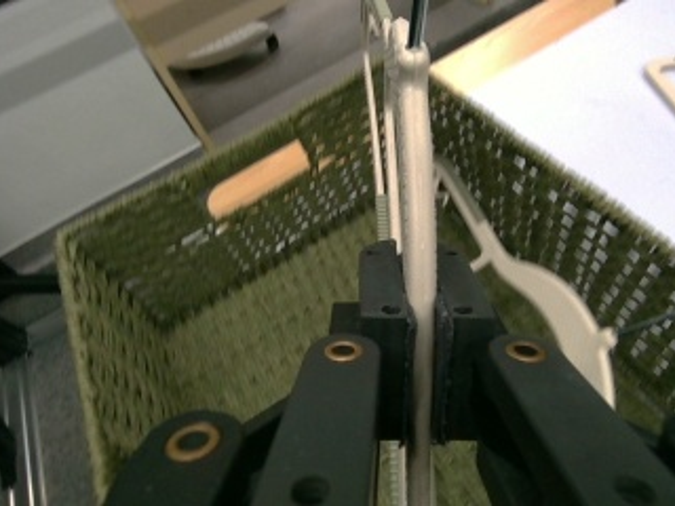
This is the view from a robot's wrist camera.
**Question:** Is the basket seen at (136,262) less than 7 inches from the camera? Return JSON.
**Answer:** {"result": false}

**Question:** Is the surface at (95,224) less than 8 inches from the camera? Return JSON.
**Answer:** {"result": false}

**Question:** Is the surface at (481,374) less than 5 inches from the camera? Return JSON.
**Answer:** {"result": true}

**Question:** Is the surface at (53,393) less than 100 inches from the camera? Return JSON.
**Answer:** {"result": true}

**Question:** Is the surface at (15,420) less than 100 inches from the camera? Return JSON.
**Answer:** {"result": true}

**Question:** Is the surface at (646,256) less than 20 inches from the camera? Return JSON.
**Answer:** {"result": true}

